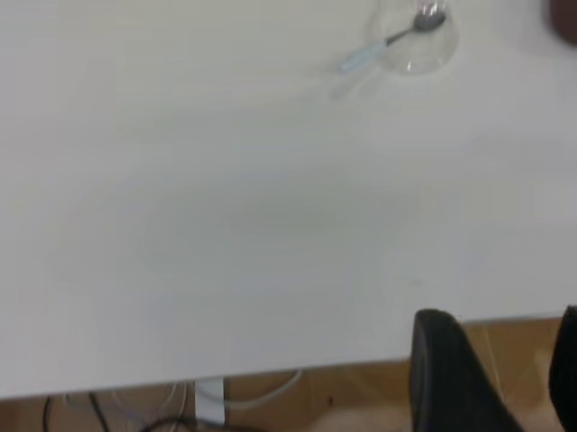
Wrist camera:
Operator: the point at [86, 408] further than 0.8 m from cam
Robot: yes
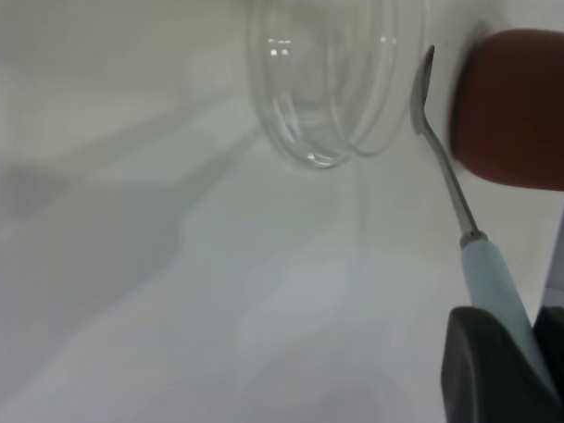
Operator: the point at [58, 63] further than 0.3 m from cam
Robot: no
